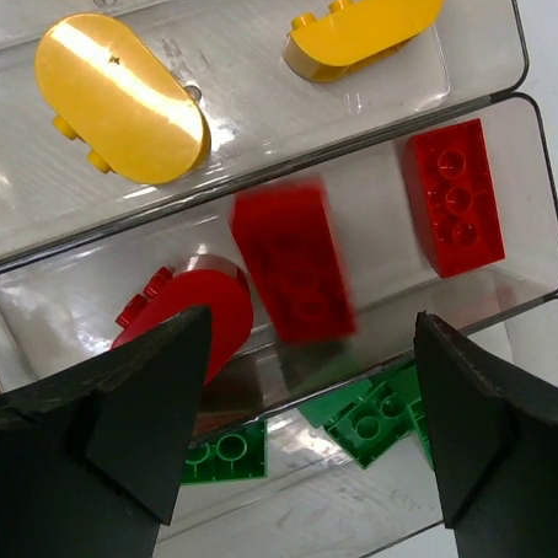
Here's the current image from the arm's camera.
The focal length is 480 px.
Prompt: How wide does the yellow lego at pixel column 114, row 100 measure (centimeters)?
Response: 3.9

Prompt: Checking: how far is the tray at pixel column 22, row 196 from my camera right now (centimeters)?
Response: 19.6

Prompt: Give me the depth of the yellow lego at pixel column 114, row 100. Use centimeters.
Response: 16.7

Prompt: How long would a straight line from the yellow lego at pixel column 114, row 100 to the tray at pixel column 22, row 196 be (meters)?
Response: 0.066

